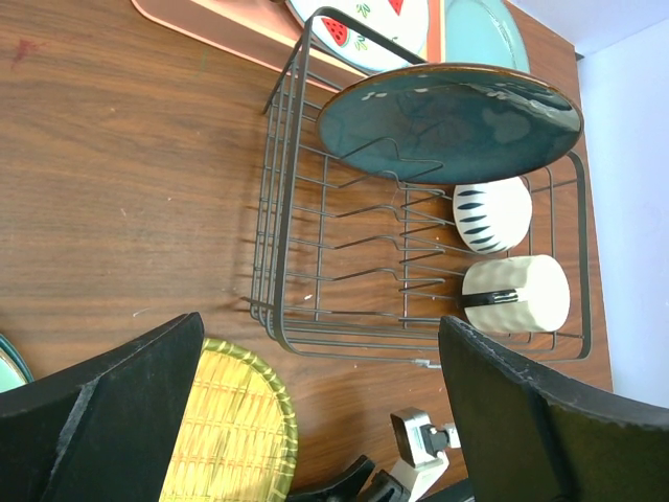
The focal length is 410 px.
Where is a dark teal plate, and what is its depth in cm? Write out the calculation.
Position in the image: (444, 122)
Opposite edges: (317, 123), (581, 123)
Apparent span = 581 - 317 = 264 px
Physical span ≈ 19.8 cm
Depth = focal length * physical span / apparent span = 410 * 19.8 / 264 = 30.8 cm
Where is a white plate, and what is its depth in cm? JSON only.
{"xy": [400, 20], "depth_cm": 46.1}
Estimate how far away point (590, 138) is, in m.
0.833
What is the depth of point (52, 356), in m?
0.268
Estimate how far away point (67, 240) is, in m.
0.280
